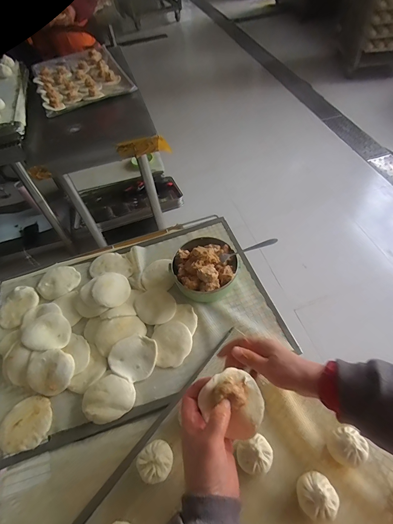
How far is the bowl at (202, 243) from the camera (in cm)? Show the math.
Endpoints: (169, 269), (237, 269)
Real size ≈ 15.2 cm
Apparent size = 237 - 169 = 68 px
Focal length ≈ 300 px
Distance = focal length * real size / apparent size = 300 * 15.2 / 68 = 67.1 cm
